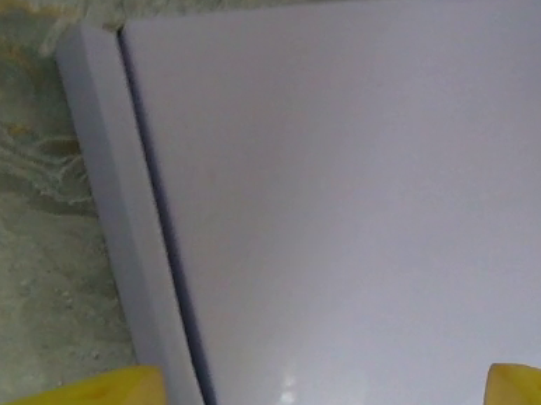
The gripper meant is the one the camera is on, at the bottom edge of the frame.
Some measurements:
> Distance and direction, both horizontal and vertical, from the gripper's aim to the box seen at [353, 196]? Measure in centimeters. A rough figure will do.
right: 1 centimetre; up: 0 centimetres
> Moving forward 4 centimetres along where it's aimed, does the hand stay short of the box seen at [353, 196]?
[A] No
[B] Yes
B
